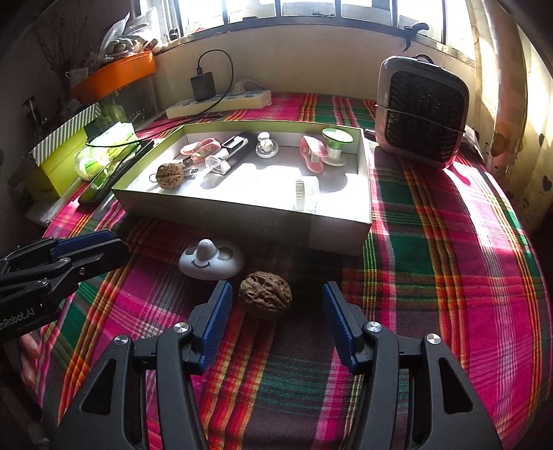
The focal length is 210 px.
Should the photographer's focus distance for the green lid be set farther or nearer compared with that for the brown wrinkled walnut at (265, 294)? Answer: farther
In standard image coordinates, where y grows downward, which of the brown wrinkled walnut or the green lid has the smaller y value? Answer: the green lid
